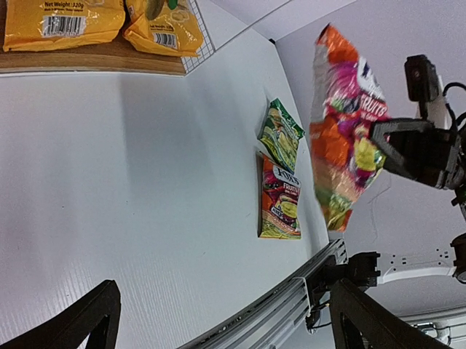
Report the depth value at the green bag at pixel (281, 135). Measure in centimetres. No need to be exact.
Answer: Somewhere near 56 cm.
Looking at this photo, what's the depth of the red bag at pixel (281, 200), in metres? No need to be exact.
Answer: 0.47 m, roughly.
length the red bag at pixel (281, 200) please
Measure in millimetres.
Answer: Approximately 141 mm.
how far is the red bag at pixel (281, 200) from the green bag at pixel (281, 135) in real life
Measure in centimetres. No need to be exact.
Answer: Approximately 17 cm.
